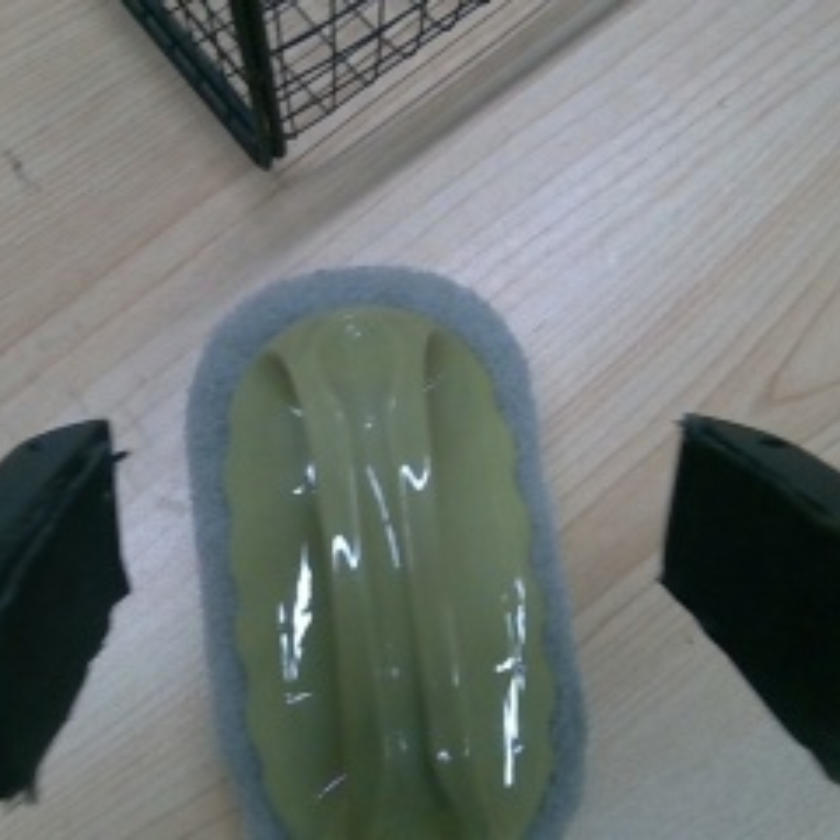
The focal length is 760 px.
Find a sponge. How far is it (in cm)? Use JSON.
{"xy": [393, 666], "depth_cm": 14.5}
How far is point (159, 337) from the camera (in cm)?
19.9
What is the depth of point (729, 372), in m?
0.191
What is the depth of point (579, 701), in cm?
17.5
